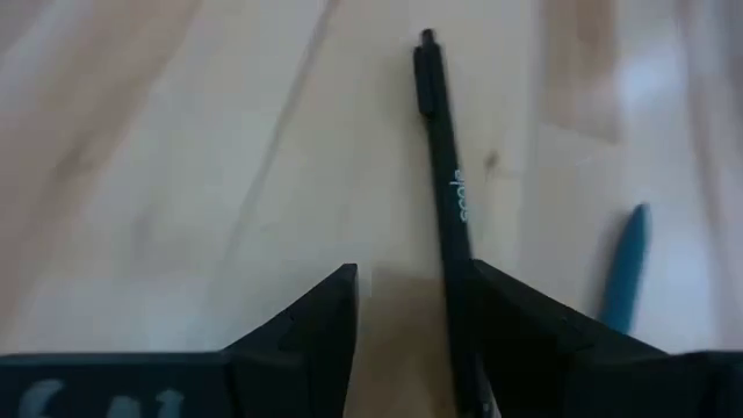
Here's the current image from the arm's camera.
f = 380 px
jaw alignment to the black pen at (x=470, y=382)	right 1.6cm and down 2.4cm
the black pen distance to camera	10.3cm
